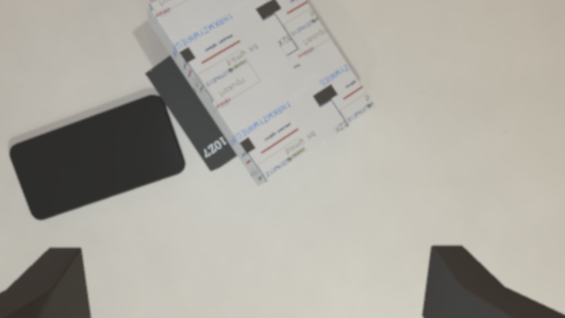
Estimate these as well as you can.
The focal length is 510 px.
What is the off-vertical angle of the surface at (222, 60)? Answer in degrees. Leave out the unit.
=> 67
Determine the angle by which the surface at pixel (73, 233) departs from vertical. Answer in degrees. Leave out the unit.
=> 90
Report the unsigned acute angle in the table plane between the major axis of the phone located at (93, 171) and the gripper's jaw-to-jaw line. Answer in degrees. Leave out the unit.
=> 19
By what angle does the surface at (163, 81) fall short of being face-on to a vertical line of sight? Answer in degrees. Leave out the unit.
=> 0
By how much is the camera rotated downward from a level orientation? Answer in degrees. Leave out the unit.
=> 85
